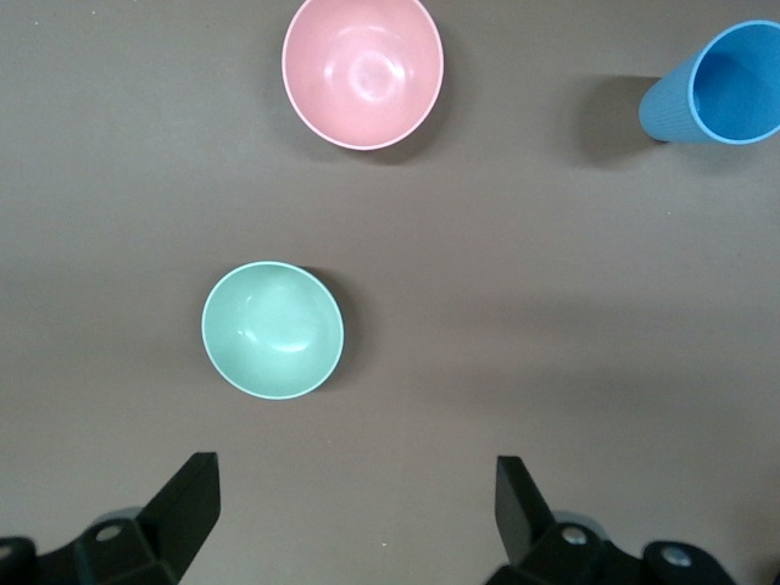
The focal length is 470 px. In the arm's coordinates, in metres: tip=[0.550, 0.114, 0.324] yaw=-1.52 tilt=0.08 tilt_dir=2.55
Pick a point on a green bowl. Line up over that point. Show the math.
Green bowl: at (272, 326)
Spot straight below the gripper: (394, 295)
Offset right in the picture ≈ -0.127 m
Offset up in the picture ≈ -0.031 m
Picture right, in the arm's axes = (cos(yaw), sin(yaw)) = (cos(-1.52), sin(-1.52)) = (0.051, -0.999)
Picture up, in the arm's axes = (-sin(yaw), cos(yaw)) = (0.999, 0.051)
Move = offset right · picture right + offset up · picture up = -0.127 · (0.051, -0.999) + (-0.031) · (0.999, 0.051) = (-0.037, 0.125) m
New position = tip + move = (0.550, 0.114) + (-0.037, 0.125) = (0.513, 0.239) m
Distance to move = √((-0.037)² + 0.125²) = 0.130 m
Lined up before the move (within 0.02 m)? 0.130 ≥ 0.02, so no
